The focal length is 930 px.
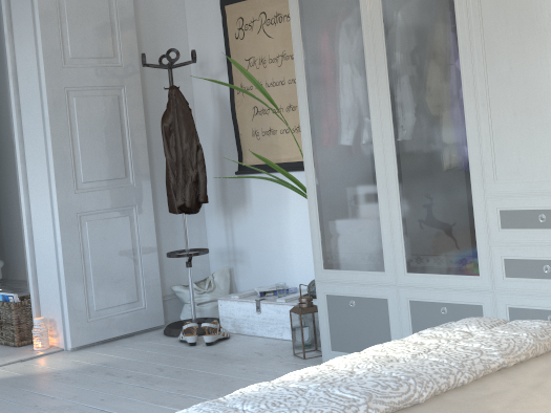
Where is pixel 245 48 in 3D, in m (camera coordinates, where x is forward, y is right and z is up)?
(5.56, -0.18, 0.95)

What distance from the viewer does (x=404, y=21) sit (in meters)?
6.66

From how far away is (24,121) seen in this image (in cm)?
535

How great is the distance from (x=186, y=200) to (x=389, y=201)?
166 cm

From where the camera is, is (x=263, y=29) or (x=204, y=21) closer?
(x=263, y=29)

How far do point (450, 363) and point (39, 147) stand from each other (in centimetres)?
386

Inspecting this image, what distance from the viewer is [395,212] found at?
401 centimetres

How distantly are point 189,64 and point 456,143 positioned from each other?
187 cm

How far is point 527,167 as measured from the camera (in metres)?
3.55

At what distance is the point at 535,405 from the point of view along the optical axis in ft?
5.52

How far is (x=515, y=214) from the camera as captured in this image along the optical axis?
3.61m

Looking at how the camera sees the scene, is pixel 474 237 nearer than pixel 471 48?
No

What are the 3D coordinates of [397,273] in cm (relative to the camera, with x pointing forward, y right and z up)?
(404, 52, -29)

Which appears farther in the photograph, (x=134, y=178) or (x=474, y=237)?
(x=474, y=237)

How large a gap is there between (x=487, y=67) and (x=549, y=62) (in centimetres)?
26

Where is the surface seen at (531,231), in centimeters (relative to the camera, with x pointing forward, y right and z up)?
(357, 97, -9)

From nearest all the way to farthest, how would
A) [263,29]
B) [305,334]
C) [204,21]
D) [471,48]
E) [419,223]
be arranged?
[471,48] < [305,334] < [263,29] < [204,21] < [419,223]

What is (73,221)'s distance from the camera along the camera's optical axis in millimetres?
5252

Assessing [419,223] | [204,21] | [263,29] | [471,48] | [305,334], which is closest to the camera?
[471,48]

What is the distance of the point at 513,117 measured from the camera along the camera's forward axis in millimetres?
3561

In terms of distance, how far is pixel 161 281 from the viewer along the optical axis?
5.79m

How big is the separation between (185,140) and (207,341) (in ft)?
3.78

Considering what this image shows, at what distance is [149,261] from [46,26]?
4.98 ft
